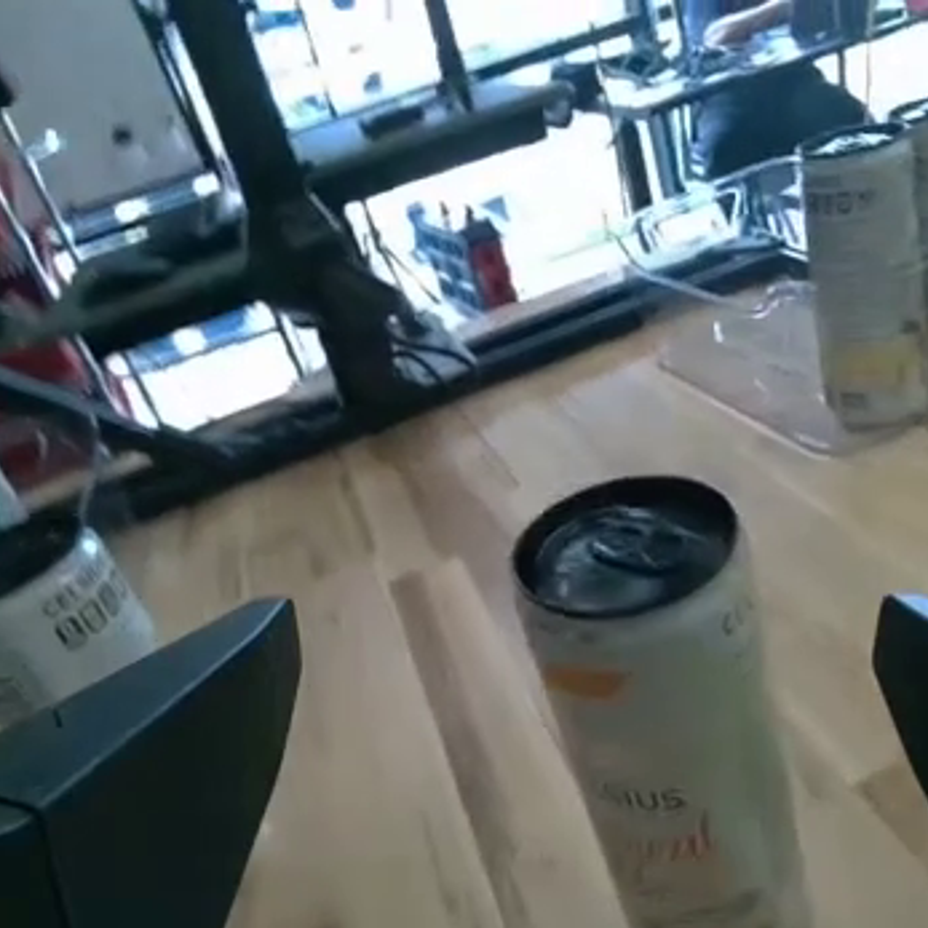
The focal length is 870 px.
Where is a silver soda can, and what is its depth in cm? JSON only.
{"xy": [859, 169], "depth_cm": 43.1}
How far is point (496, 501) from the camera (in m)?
0.557
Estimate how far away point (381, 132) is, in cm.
117.6
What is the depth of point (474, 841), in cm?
33.5
